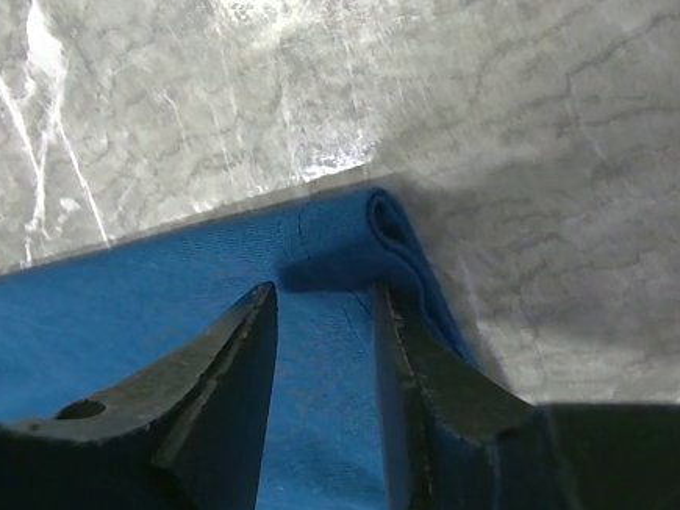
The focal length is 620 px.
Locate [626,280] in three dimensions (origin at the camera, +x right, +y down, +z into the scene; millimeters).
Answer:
(56, 5, 120)

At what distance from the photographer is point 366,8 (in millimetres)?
114

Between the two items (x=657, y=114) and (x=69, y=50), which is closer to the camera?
(x=657, y=114)

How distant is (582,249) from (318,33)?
68mm

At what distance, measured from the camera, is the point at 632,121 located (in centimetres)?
10.3

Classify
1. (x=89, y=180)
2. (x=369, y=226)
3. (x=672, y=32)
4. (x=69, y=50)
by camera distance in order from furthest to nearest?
(x=89, y=180)
(x=69, y=50)
(x=369, y=226)
(x=672, y=32)

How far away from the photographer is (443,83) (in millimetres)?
115

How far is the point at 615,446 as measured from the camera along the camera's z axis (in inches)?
1.27

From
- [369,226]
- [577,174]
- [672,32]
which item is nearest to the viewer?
[672,32]

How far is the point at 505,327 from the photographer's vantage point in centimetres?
14.1

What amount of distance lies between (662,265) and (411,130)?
0.054 meters

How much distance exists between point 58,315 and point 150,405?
0.597 ft

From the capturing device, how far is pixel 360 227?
0.140m

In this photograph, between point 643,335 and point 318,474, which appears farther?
point 318,474

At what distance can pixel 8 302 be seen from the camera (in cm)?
25.3

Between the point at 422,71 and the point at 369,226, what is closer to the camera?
the point at 422,71

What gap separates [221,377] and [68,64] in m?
0.111

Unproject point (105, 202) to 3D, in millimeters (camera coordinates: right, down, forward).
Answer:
(-72, -16, 187)

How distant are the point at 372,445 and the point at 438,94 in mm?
115

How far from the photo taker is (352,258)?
0.148 metres

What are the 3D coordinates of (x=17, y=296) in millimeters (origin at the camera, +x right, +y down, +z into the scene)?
(-129, 16, 246)

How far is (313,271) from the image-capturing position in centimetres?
15.7
